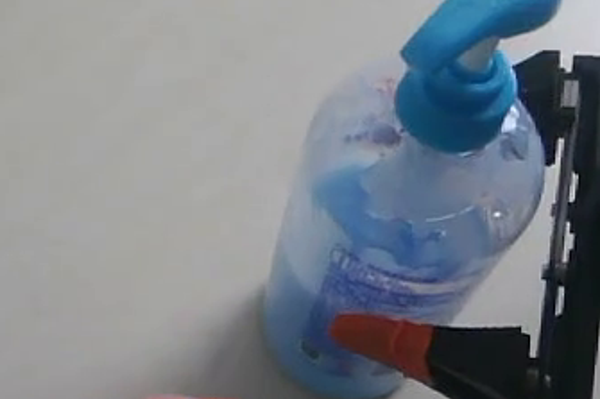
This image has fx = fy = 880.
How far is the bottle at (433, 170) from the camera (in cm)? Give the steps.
Physical span ≈ 8.1 cm
Edge pixels: (335, 92), (516, 235)
Apparent span = √((516 − 335)² + (235 − 92)²) = 231 px
Depth = focal length × physical span / apparent span = 880 × 8.1 / 231 = 30.9 cm
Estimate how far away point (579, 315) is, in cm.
27.1
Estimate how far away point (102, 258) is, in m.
0.484
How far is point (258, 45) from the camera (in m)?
0.557
